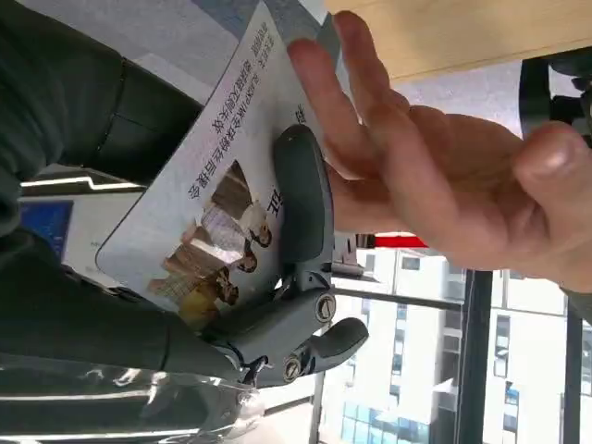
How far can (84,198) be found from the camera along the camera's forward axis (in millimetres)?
4743

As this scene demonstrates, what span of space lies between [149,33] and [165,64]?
0.879ft

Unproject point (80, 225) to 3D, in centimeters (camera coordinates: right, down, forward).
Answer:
(-250.3, 3.8, 465.0)

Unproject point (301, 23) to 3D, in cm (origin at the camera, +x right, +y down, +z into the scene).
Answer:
(2.1, -82.3, 165.9)

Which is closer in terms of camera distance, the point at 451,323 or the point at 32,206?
the point at 451,323

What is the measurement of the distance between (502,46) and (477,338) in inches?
112.57

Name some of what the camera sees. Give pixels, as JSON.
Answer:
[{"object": "card", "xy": [212, 185]}]

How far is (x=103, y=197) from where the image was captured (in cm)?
457.9

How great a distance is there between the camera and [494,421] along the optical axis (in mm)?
2888

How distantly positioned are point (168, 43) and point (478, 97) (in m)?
1.63

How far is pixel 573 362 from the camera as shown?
8.674ft

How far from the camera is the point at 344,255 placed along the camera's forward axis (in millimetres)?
1280

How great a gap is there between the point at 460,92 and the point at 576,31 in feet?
6.04

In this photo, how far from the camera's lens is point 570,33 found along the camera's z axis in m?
0.44

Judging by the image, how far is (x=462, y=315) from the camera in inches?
117.77

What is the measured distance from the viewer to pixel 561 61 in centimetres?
75.7
